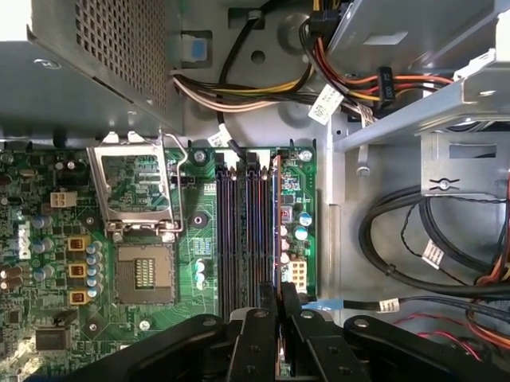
* **estimated width of the processor socket (cm):** 4
* **the processor socket distance from viewpoint (cm):** 22
* **the ram located at column 275, row 230 ↔ the green motherboard located at column 151, row 317 distance (cm):** 11
